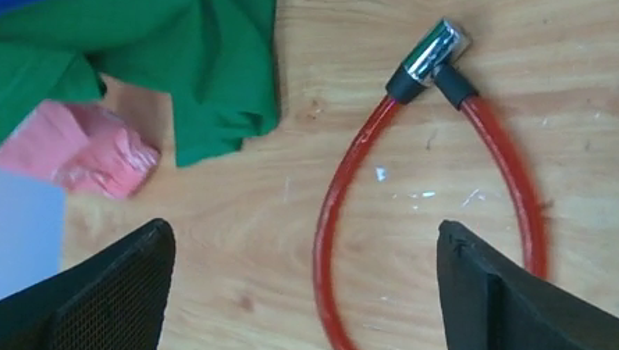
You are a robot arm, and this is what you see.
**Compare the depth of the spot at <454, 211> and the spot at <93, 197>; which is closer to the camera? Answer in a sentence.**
Between the spot at <454, 211> and the spot at <93, 197>, the one more in the foreground is the spot at <454, 211>.

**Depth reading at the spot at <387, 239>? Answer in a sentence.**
The z-distance from the camera to the spot at <387, 239> is 412mm.

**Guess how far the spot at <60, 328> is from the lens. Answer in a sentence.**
The image puts the spot at <60, 328> at a depth of 88mm.

